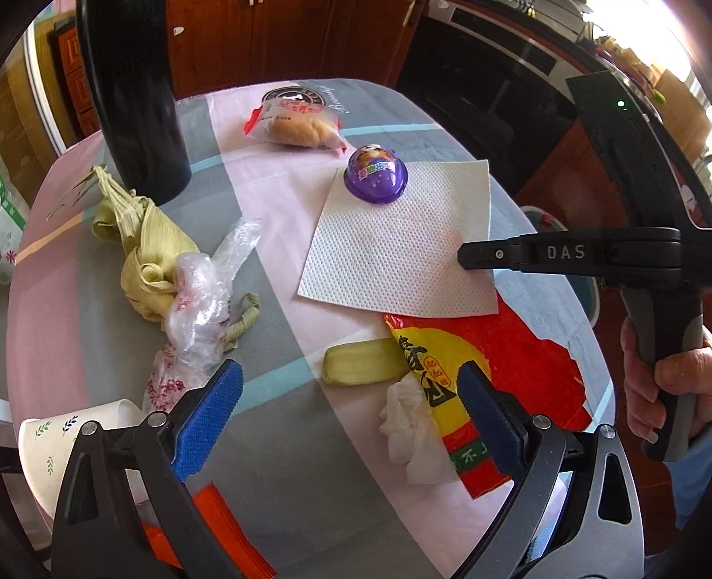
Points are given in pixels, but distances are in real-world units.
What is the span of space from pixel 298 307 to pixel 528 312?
0.20 metres

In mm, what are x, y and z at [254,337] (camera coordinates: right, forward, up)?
(-57, 160, -29)

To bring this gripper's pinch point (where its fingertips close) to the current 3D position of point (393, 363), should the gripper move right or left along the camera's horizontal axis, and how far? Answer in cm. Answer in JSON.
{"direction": "right", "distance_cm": 2.9}

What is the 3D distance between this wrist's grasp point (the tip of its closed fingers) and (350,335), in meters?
0.04

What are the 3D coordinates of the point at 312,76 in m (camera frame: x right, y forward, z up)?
(-0.182, 1.079, 1.083)

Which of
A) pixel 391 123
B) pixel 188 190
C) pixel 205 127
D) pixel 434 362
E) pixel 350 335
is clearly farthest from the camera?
pixel 391 123

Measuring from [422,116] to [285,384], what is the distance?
39.0cm

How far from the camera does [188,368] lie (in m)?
0.10

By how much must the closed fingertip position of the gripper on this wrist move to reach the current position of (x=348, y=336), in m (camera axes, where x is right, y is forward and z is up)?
(0.000, 0.041, 0.005)

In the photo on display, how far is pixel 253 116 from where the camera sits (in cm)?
21.6

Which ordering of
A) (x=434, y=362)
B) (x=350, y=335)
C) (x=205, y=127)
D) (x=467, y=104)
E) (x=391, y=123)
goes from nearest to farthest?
(x=434, y=362)
(x=350, y=335)
(x=205, y=127)
(x=391, y=123)
(x=467, y=104)

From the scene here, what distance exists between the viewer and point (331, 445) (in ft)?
0.46

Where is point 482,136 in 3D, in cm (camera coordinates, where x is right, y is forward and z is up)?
(39.1, 64.0, 44.5)

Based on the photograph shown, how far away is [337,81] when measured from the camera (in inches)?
13.42

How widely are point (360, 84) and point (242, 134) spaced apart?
9.24 inches

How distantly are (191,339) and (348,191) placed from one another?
16.9cm

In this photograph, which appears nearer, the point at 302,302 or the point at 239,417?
the point at 239,417

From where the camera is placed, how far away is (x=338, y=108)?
301 millimetres

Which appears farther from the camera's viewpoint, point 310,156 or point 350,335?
point 310,156

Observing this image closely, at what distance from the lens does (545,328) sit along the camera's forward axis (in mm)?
209

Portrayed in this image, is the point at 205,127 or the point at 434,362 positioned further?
the point at 205,127

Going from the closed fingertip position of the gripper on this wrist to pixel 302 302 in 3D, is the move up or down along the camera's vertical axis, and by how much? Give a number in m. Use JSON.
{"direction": "up", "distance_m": 0.026}

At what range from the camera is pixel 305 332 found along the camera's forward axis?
168 mm

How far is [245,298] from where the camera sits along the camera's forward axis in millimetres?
168

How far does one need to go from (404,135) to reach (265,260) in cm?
23.8

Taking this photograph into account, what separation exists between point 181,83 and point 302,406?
131.9 cm

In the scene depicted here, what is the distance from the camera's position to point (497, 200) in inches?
10.84
